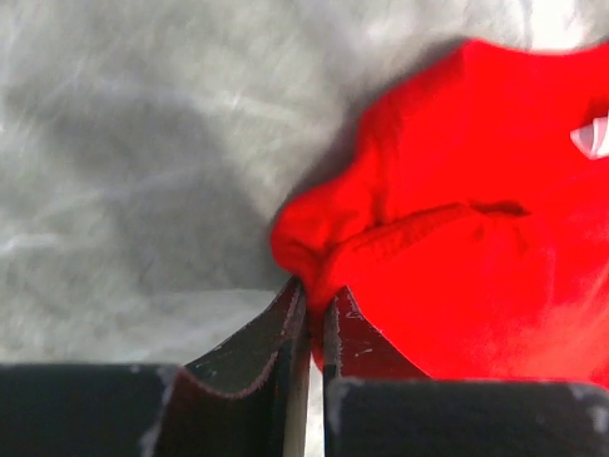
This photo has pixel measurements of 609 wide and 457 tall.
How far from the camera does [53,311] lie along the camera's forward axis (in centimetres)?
12.7

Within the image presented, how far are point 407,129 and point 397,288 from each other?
55 mm

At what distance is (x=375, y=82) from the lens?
12.9 cm

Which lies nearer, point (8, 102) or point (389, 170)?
point (8, 102)

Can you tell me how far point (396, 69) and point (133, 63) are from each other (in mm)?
66

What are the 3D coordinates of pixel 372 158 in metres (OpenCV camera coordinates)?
(0.019, -0.020, 0.136)

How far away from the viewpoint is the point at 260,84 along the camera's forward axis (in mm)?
118

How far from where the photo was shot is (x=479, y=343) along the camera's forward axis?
7.65 inches

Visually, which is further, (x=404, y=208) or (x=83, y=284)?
(x=404, y=208)

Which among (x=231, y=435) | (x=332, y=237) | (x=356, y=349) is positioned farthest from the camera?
(x=332, y=237)

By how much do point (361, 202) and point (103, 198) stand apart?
0.222 ft

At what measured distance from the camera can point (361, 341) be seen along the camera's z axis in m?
0.091

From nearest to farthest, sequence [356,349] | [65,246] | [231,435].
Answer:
1. [231,435]
2. [356,349]
3. [65,246]

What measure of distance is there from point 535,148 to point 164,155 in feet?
0.394

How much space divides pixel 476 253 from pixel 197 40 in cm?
11.4

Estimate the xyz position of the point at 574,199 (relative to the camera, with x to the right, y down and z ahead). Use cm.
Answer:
(10.3, -1.1, 18.0)

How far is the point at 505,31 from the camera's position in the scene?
137 mm

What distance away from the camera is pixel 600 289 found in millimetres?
214

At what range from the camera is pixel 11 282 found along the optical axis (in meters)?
0.119

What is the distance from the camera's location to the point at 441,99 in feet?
0.438

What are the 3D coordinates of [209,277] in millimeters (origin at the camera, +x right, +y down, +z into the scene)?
(-26, 14, 140)

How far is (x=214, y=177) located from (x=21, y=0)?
0.172ft

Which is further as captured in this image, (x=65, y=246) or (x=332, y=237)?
(x=332, y=237)
